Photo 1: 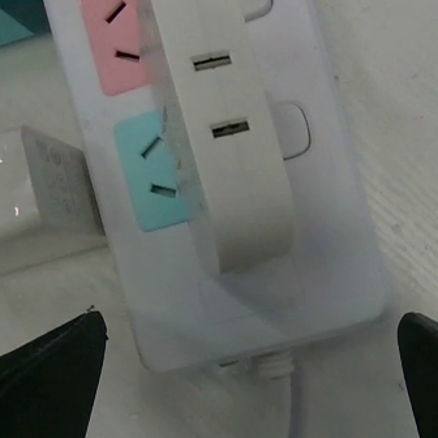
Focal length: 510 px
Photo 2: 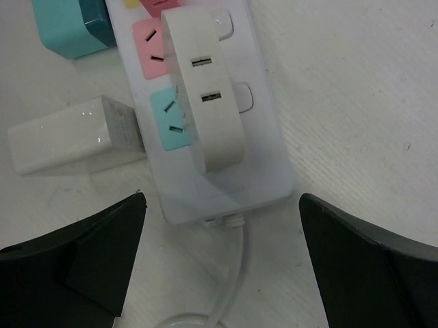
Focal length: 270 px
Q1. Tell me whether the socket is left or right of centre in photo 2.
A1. left

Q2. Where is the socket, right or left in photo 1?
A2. left

